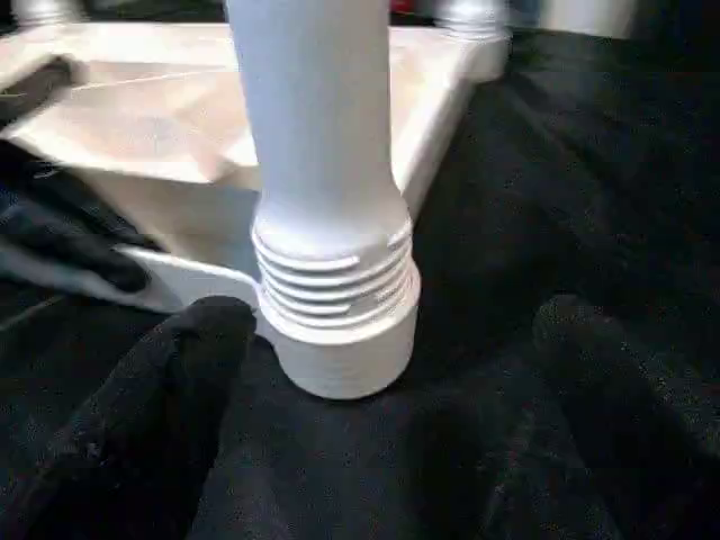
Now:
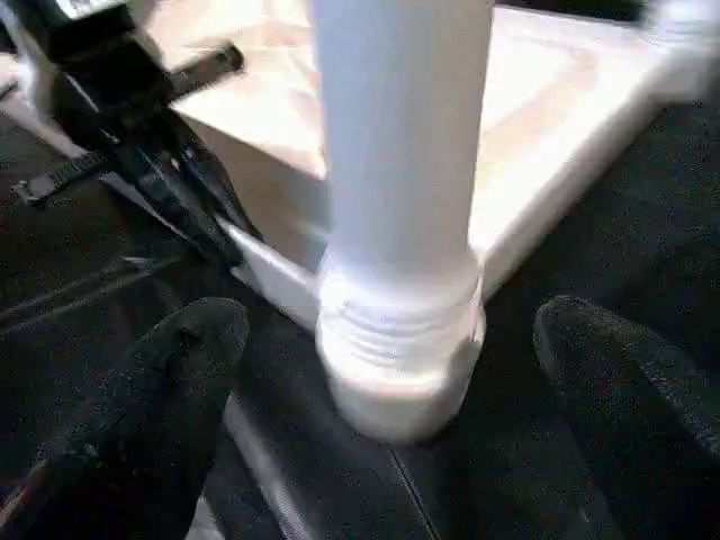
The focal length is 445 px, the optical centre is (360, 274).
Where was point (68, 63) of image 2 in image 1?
out of view
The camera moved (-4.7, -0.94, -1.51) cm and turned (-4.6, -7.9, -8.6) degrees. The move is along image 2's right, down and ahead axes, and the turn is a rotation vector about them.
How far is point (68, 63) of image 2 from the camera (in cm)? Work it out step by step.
In image 1: out of view, so can't triangulate
Depth by eye: about 18.7 cm
